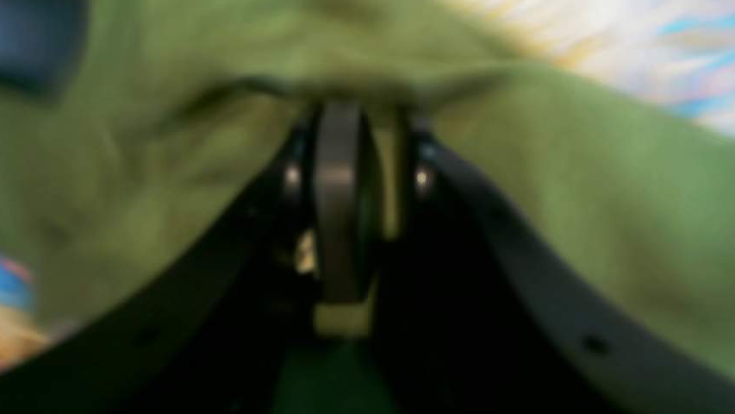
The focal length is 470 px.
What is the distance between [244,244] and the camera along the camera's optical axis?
0.251 ft

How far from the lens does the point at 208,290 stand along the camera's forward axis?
6.7 cm

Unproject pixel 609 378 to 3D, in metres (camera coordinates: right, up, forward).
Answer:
(0.026, -0.018, 0.052)

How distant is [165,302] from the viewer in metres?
0.065

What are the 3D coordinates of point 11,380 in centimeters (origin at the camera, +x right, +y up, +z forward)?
(-3.7, -1.8, 5.1)

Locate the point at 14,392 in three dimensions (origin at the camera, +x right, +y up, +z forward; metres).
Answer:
(-0.036, -0.019, 0.049)

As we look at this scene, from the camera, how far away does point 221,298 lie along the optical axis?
65 mm

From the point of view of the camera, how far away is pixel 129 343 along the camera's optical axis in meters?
0.057

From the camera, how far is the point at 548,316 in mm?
61

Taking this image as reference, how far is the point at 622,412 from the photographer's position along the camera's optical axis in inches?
1.87

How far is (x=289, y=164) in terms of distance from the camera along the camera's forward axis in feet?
0.313

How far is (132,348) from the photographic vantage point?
2.21 inches
